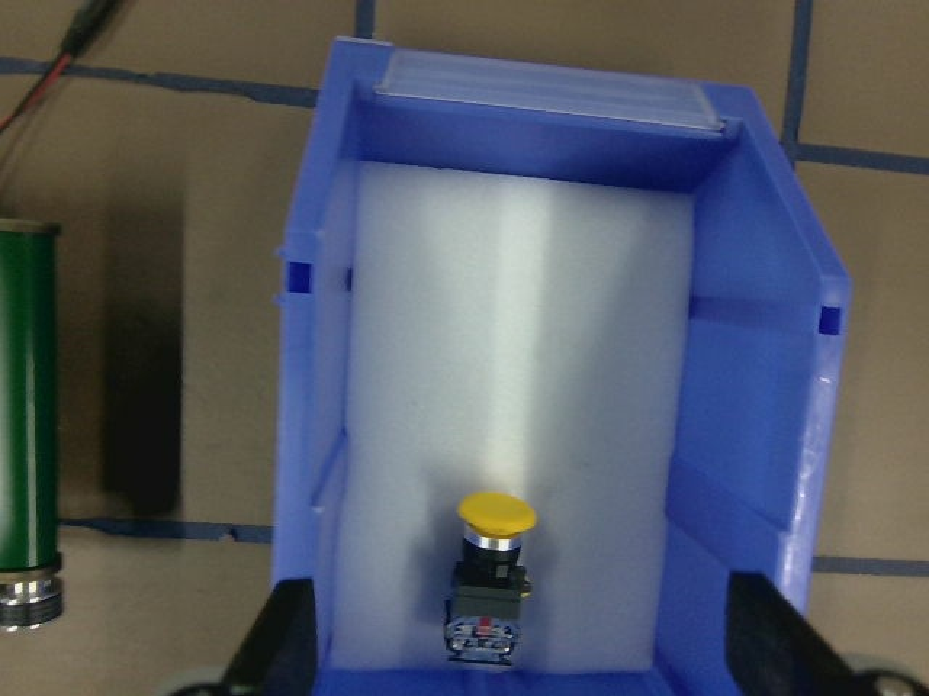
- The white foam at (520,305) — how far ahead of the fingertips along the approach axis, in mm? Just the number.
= 192
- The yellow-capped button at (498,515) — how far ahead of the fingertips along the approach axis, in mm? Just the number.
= 162
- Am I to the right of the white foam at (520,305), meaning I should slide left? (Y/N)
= N
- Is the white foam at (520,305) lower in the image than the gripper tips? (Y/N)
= N
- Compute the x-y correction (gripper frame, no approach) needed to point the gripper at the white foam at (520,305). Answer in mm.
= right by 15; up by 59
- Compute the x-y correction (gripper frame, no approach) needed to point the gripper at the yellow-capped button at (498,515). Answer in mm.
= right by 3; down by 41
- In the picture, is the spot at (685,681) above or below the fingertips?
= below
